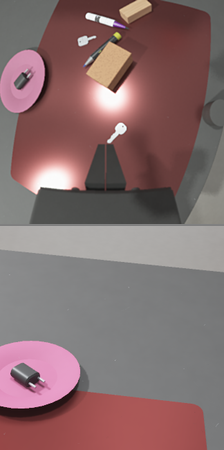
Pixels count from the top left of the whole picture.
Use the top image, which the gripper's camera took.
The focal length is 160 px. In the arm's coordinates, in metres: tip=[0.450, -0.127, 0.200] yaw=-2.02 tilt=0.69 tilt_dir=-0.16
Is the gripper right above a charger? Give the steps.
Charger: pixel (21, 80)
Spot straight below the gripper: (127, 131)
Gap right in the picture ≈ -0.267 m
Gap up in the picture ≈ 0.126 m
Picture right, in the arm's axes = (cos(yaw), sin(yaw)) = (cos(-2.02), sin(-2.02)) = (-0.434, -0.901)
Picture up, in the arm's axes = (-sin(yaw), cos(yaw)) = (0.901, -0.434)
Move = gap right × picture right + gap up × picture up = -0.267 × (-0.434, -0.901) + 0.126 × (0.901, -0.434) = (0.229, 0.186) m
Goal = tip + move = (0.450, -0.127) + (0.229, 0.186) = (0.679, 0.059) m
Length of the move = √(0.229² + 0.186²) = 0.295 m
Lined up (within 0.02 m)? 0.295 ≥ 0.02, so no
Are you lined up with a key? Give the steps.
Key: pixel (118, 131)
Spot straight below the gripper: (127, 131)
Gap right in the picture ≈ -0.018 m
Gap up in the picture ≈ 0.000 m
Picture right, in the arm's axes = (cos(yaw), sin(yaw)) = (cos(-2.02), sin(-2.02)) = (-0.434, -0.901)
Picture up, in the arm's axes = (-sin(yaw), cos(yaw)) = (0.901, -0.434)
Move = gap right × picture right + gap up × picture up = -0.018 × (-0.434, -0.901) + 0.000 × (0.901, -0.434) = (0.008, 0.016) m
Goal = tip + move = (0.450, -0.127) + (0.008, 0.016) = (0.458, -0.111) m
Length of the move = √(0.008² + 0.016²) = 0.018 m
Lined up (within 0.02 m)? 0.018 < 0.02, so yes
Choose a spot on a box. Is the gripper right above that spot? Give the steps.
Box: pixel (110, 66)
Spot straight below the gripper: (127, 131)
Gap right in the picture ≈ -0.026 m
Gap up in the picture ≈ 0.126 m
Picture right, in the arm's axes = (cos(yaw), sin(yaw)) = (cos(-2.02), sin(-2.02)) = (-0.434, -0.901)
Picture up, in the arm's axes = (-sin(yaw), cos(yaw)) = (0.901, -0.434)
Move = gap right × picture right + gap up × picture up = -0.026 × (-0.434, -0.901) + 0.126 × (0.901, -0.434) = (0.125, -0.031) m
Goal = tip + move = (0.450, -0.127) + (0.125, -0.031) = (0.575, -0.158) m
Length of the move = √(0.125² + (-0.031)²) = 0.129 m
Lined up (within 0.02 m)? 0.129 ≥ 0.02, so no
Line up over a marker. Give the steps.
Marker: pixel (98, 51)
Spot straight below the gripper: (127, 131)
Gap right in the picture ≈ -0.057 m
Gap up in the picture ≈ 0.173 m
Picture right, in the arm's axes = (cos(yaw), sin(yaw)) = (cos(-2.02), sin(-2.02)) = (-0.434, -0.901)
Picture up, in the arm's axes = (-sin(yaw), cos(yaw)) = (0.901, -0.434)
Move = gap right × picture right + gap up × picture up = -0.057 × (-0.434, -0.901) + 0.173 × (0.901, -0.434) = (0.181, -0.024) m
Goal = tip + move = (0.450, -0.127) + (0.181, -0.024) = (0.631, -0.151) m
Length of the move = √(0.181² + (-0.024)²) = 0.183 m
Lined up already (within 0.02 m)? 0.183 ≥ 0.02, so no
